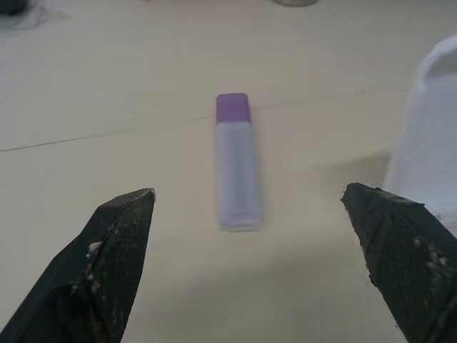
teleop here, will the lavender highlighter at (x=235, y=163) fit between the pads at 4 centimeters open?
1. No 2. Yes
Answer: 2
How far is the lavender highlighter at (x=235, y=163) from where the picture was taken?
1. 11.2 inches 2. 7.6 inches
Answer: 2
